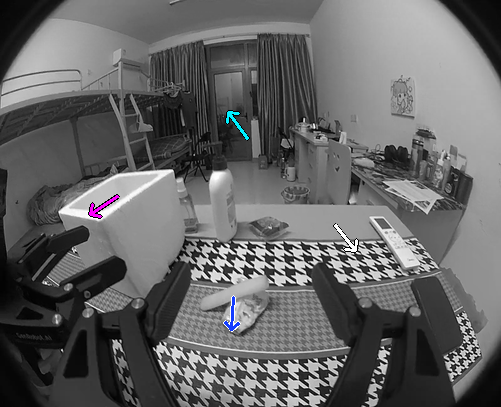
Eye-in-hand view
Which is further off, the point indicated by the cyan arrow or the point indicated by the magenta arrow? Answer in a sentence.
The farther one is the point indicated by the cyan arrow.
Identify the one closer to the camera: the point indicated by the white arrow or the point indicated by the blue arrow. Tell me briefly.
Closer: the point indicated by the blue arrow
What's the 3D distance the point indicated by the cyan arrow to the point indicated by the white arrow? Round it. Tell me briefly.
approx 150 inches
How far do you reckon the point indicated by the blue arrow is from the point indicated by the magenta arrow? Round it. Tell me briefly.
Somewhere around 9 inches.
